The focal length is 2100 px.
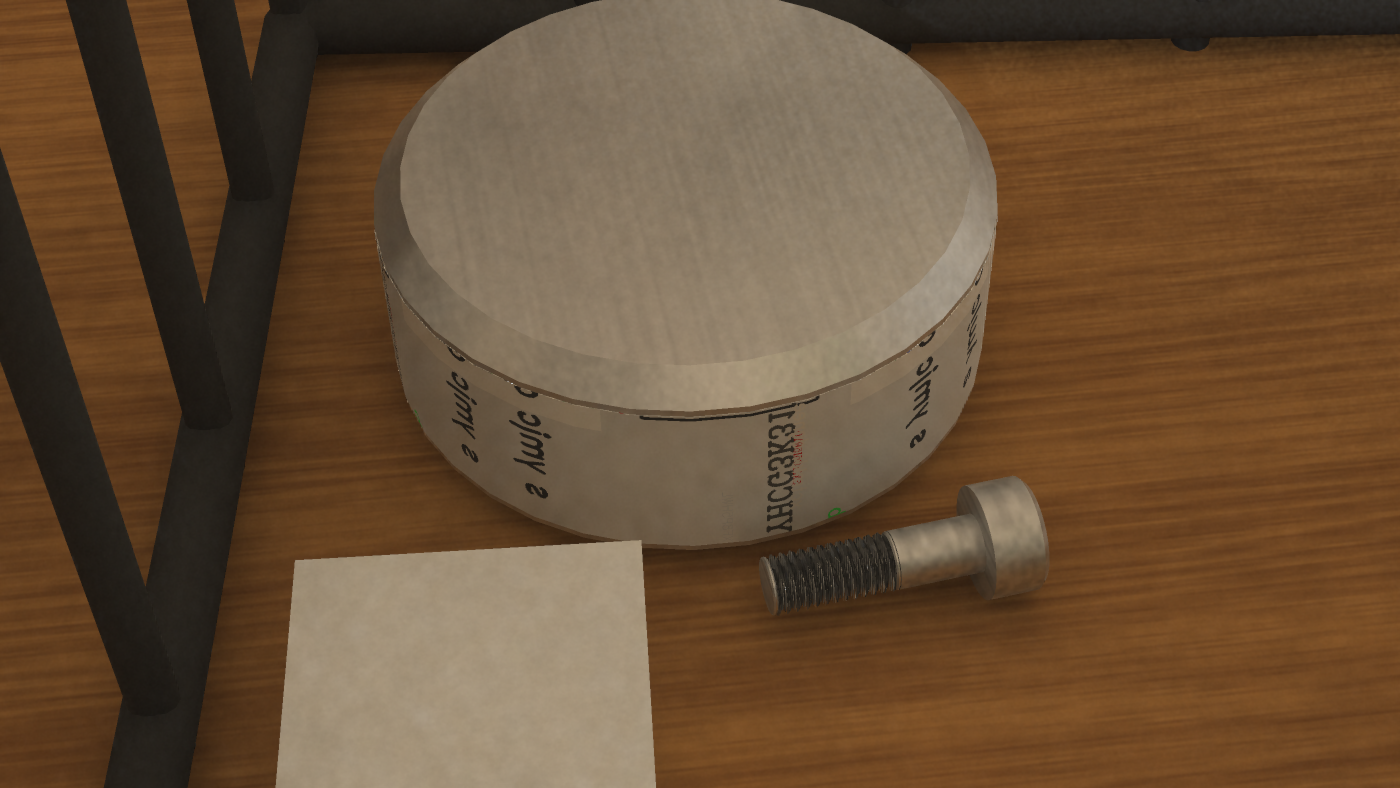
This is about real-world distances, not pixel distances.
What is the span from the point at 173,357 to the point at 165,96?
91mm

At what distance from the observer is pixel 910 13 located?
349 millimetres

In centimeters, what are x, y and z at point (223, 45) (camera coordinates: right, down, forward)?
(-6.7, -4.9, 29.5)

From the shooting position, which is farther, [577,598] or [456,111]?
[456,111]

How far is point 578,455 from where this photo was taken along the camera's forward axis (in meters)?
0.27

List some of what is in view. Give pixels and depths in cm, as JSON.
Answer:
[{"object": "can", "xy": [687, 268], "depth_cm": 27.0}]

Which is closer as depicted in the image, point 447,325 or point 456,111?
point 447,325

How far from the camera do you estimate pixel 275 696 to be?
0.878 ft

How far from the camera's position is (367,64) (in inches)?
14.02

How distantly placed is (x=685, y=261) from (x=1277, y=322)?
0.10m

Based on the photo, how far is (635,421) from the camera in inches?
10.24

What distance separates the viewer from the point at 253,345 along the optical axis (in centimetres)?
29.8

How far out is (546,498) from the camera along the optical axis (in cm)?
27.7

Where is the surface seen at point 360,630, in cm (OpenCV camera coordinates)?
(-3.7, 2.5, 22.7)

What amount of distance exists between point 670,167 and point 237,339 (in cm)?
6.7

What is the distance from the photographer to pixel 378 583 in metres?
0.23

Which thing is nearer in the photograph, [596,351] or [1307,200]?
[596,351]
